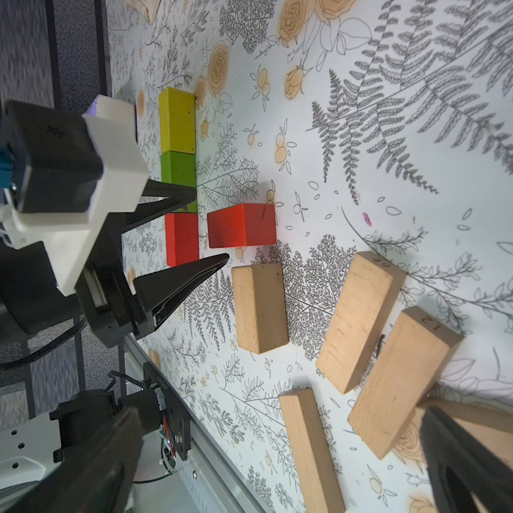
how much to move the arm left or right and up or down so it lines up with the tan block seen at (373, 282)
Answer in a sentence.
The horizontal and vertical correction to target the tan block seen at (373, 282) is 4.8 centimeters to the right and 1.3 centimeters up.
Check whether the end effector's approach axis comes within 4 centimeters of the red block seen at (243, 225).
yes
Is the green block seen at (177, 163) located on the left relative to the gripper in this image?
yes
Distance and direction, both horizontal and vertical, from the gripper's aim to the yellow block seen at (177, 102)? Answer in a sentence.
The lateral and vertical move bringing the gripper in line with the yellow block seen at (177, 102) is 10.9 centimeters to the left and 9.0 centimeters up.
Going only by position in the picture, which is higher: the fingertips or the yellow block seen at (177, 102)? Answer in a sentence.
In the picture, the yellow block seen at (177, 102) appears higher than the fingertips.
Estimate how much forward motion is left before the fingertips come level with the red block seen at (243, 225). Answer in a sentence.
The fingertips would draw level with the red block seen at (243, 225) after a forward move of 13.3 centimeters.
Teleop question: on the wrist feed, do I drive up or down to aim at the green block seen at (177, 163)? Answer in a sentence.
Seen from the hand camera, aiming at the green block seen at (177, 163) calls for a shift up.
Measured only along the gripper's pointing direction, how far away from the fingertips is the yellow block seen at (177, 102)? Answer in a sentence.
The along-axis distance from the fingertips to the yellow block seen at (177, 102) works out to 27.8 centimeters.
